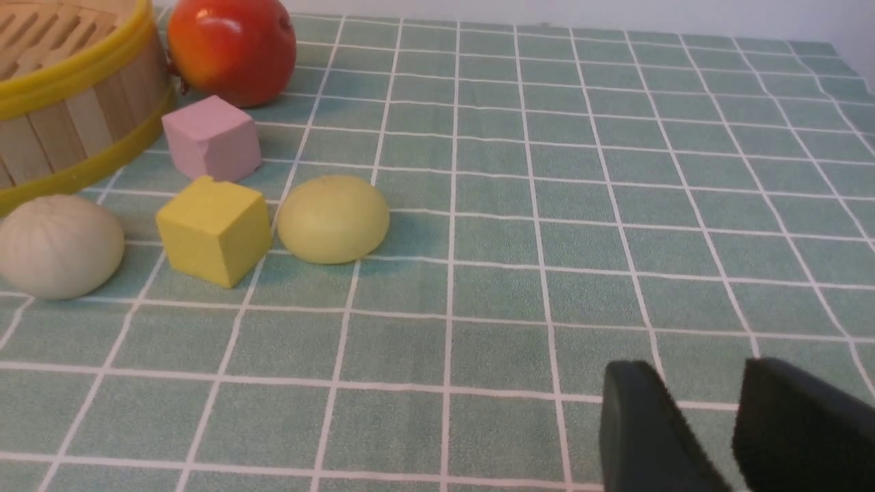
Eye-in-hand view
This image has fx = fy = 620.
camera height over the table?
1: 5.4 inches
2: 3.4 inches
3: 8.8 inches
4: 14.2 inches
3
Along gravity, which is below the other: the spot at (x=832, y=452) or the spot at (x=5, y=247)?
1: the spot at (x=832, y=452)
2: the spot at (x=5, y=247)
2
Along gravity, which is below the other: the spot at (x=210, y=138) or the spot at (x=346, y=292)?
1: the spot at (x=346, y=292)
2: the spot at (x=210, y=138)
1
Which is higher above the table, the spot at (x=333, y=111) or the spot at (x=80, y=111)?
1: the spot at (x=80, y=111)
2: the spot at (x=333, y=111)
1
